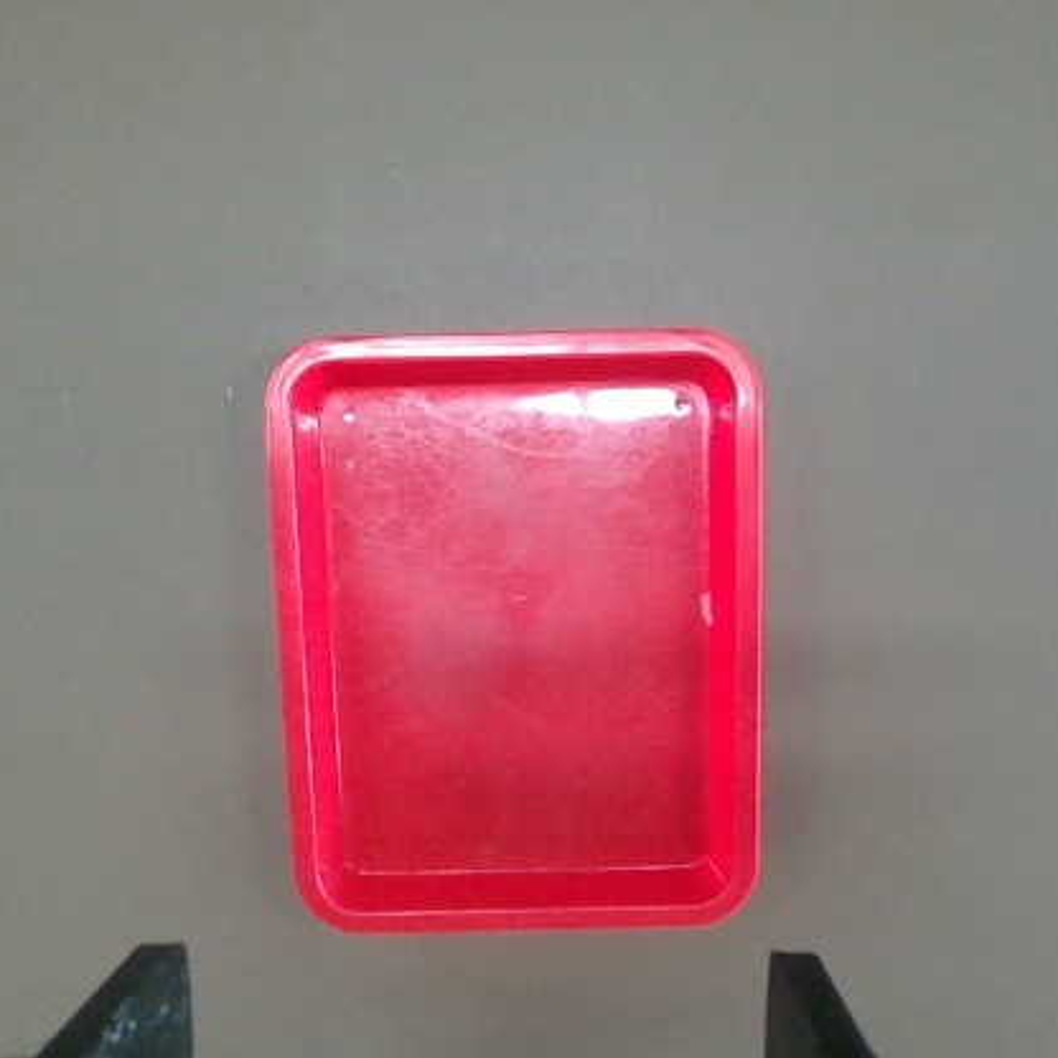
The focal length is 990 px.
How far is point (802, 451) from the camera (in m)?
0.56
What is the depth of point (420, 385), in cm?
54.9
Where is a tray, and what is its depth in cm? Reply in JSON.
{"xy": [515, 632], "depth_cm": 56.9}
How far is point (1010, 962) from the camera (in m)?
0.60
